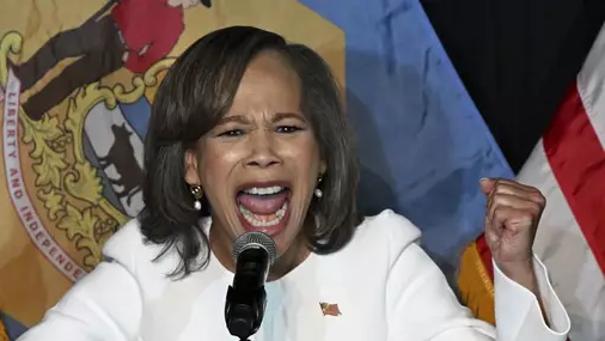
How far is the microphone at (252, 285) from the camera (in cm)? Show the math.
Edges: (259, 232), (239, 338)
Actual size parallel to the image plane ≈ 11.4 cm
Size in pixels = √((259 − 239)² + (338 − 232)²) = 108 px
Focal length ≈ 9900 px
Depth = focal length × actual size ÷ size in pixels = 9900 × 11.4 ÷ 108 = 1045.0 cm
